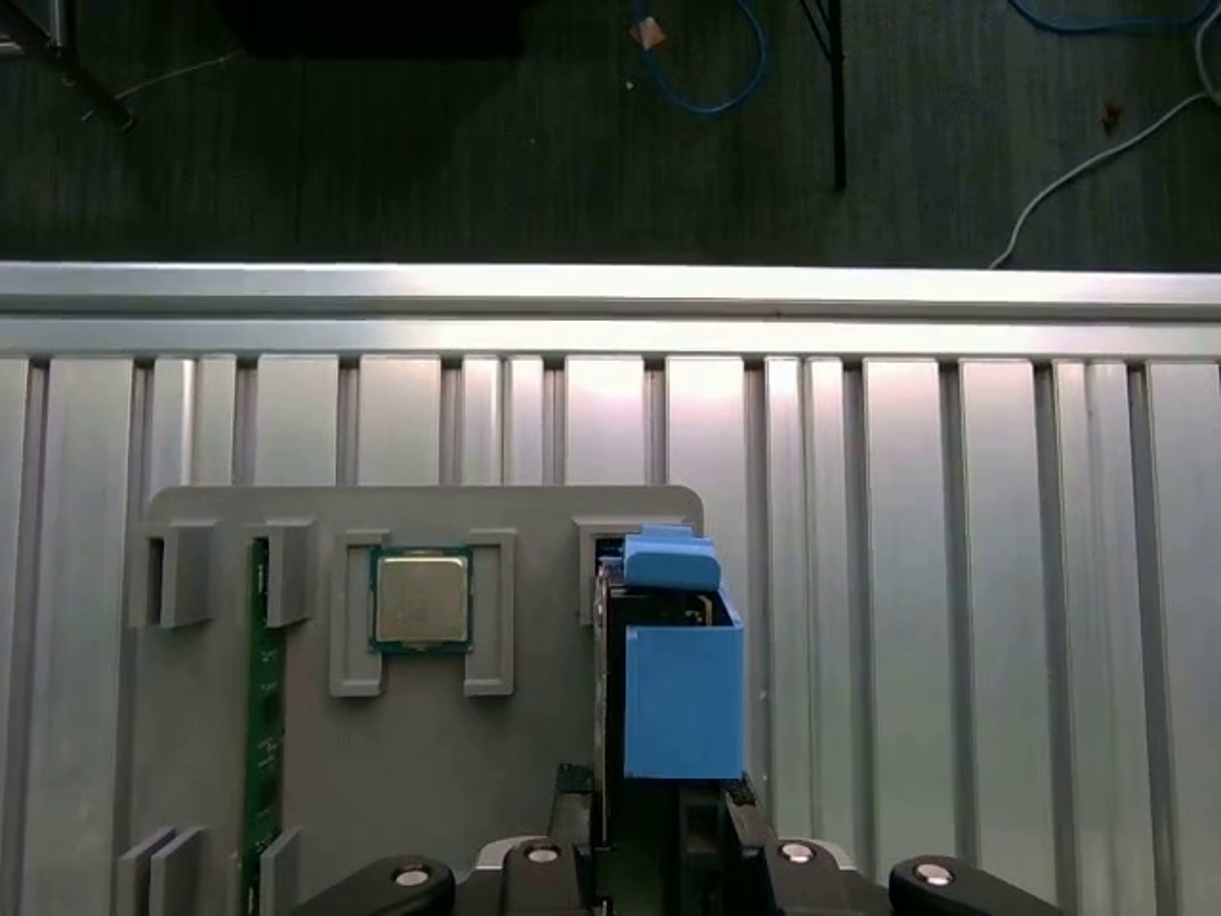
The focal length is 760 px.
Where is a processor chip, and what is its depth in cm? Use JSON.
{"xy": [422, 586], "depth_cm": 26.5}
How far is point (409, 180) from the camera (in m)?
1.135
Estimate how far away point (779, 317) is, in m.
0.307
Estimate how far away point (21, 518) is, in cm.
28.1
